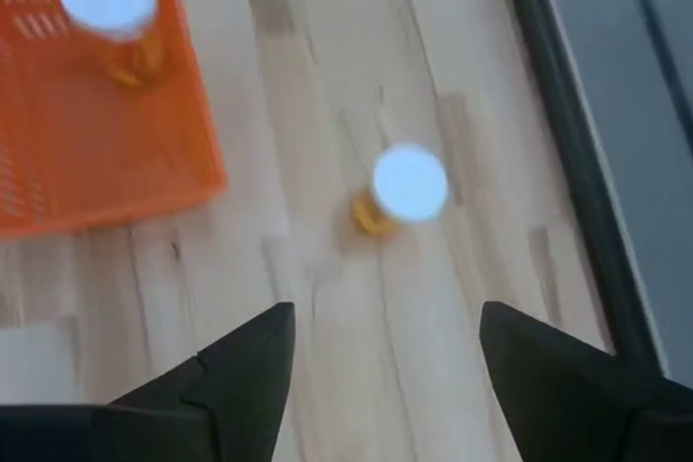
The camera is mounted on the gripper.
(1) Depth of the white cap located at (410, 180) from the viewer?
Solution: Roughly 9.6 inches
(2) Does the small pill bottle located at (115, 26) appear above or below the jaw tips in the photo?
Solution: Above
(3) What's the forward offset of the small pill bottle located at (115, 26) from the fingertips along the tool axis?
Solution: Roughly 5.8 inches
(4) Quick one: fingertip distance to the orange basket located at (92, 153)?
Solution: Roughly 9.6 inches
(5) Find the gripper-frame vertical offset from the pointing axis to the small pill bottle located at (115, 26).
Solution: Up 3.2 inches
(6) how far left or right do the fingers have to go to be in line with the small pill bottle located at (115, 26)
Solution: Left 5.0 inches
